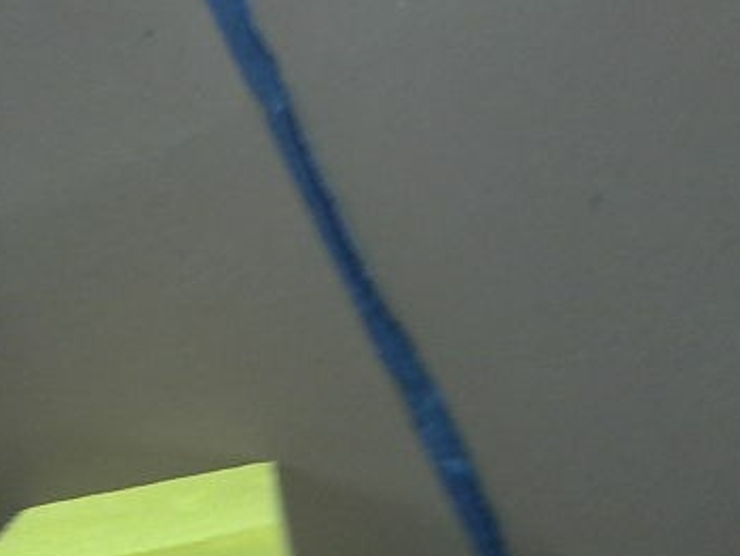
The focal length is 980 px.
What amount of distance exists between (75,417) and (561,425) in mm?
117

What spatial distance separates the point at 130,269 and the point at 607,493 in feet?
0.417

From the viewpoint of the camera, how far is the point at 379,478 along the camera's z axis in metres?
0.239

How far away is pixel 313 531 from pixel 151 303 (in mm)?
67

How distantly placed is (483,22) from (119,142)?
0.094 metres

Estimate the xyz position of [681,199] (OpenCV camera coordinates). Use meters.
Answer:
(0.077, -0.020, 0.248)

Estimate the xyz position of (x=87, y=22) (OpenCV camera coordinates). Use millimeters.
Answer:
(-69, -62, 232)

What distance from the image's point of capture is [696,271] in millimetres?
249

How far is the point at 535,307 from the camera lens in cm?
24.4

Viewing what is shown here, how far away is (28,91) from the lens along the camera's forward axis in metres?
0.231

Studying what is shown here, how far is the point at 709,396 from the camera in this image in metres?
0.248

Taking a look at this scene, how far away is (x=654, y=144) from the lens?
0.248m

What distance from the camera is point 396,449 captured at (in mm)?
240

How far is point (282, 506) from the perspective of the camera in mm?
236

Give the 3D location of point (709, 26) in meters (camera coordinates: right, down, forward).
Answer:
(0.085, -0.063, 0.250)

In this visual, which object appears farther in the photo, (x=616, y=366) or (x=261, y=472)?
(x=616, y=366)

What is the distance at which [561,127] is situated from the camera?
24.5 centimetres

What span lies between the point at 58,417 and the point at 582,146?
5.63 inches

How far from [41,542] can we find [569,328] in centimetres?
13.1
